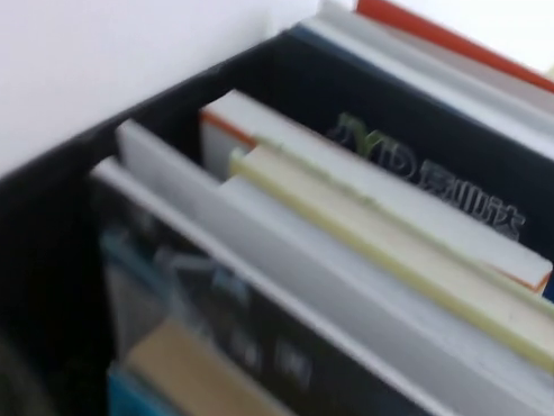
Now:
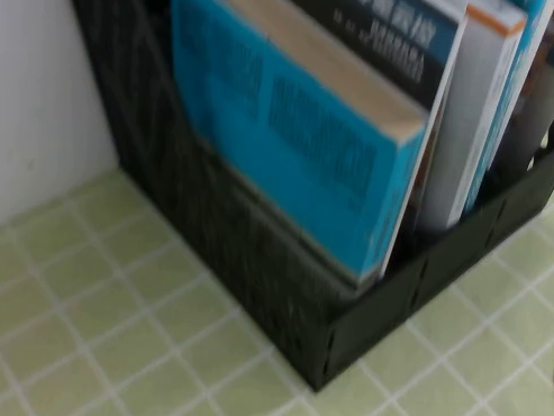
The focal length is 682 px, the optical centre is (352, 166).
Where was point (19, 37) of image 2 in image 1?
out of view
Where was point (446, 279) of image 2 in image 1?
out of view
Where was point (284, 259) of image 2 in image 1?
out of view
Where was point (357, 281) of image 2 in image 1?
out of view
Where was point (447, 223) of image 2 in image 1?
out of view
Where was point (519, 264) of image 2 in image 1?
out of view
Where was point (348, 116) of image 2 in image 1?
out of view
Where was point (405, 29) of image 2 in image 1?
out of view
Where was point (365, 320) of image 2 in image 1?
out of view
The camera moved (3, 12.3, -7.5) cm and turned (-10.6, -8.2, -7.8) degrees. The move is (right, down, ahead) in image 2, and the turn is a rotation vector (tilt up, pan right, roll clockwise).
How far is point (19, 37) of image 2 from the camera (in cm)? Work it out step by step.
Same point in image 1: out of view, so can't triangulate
Depth: about 46.1 cm
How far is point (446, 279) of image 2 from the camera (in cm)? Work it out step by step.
Same point in image 1: out of view, so can't triangulate
Depth: about 52.2 cm
